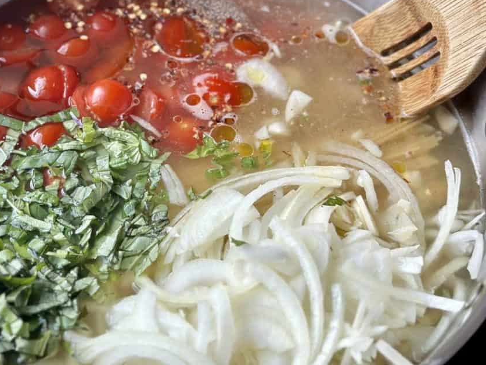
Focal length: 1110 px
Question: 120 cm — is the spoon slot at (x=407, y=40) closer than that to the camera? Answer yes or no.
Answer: yes

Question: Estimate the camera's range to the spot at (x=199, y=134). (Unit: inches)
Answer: 18.6 in, roughly.

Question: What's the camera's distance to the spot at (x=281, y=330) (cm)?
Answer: 39.2 cm, roughly.

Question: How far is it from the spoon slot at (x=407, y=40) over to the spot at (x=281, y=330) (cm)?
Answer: I'd say 16.3 cm.

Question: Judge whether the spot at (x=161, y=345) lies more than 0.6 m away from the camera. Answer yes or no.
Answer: no

